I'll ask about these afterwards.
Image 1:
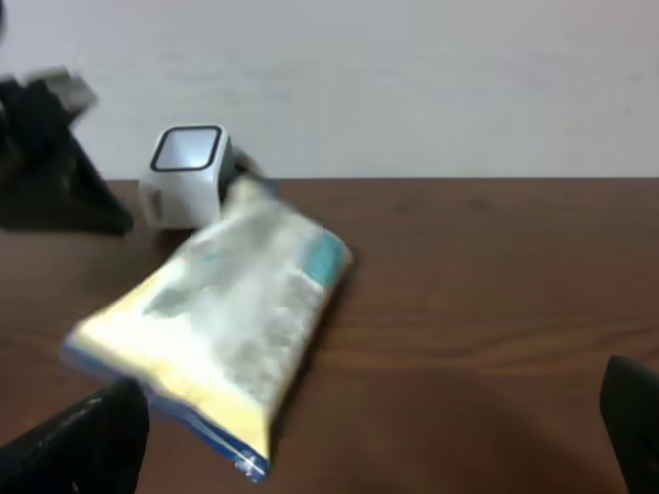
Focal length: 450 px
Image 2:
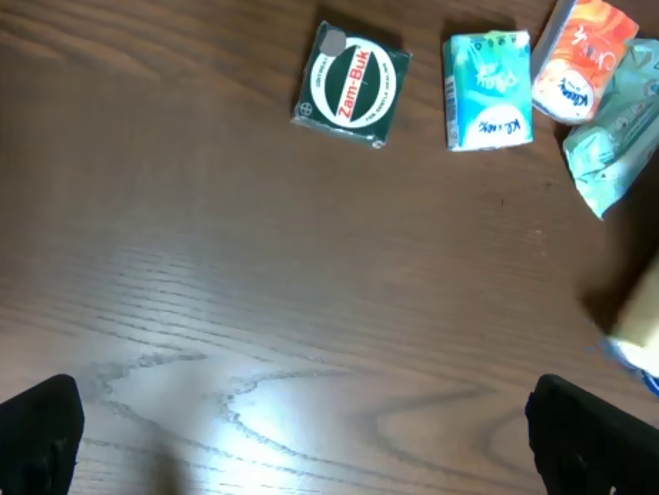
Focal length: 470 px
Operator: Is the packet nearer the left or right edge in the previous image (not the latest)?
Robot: left
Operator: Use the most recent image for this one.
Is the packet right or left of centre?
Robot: right
